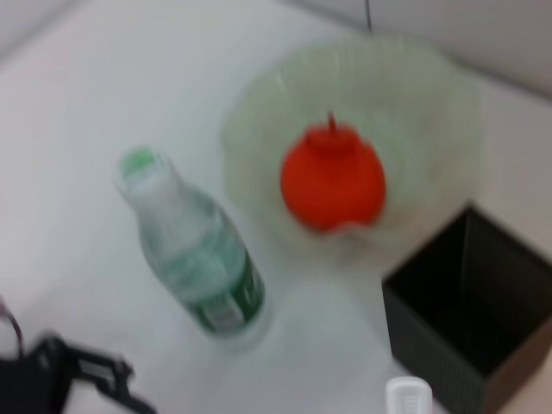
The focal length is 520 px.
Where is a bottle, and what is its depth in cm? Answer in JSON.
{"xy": [194, 250], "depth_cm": 31.1}
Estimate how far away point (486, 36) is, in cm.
46.3
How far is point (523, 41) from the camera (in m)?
0.44
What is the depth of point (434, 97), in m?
0.46
